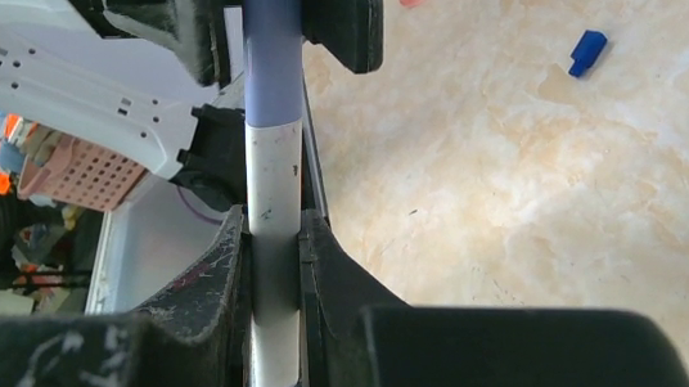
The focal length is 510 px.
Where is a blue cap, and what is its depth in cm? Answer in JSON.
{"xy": [593, 44], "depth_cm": 35.5}
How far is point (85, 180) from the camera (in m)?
0.947
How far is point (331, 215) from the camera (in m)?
0.516
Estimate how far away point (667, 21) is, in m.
0.333
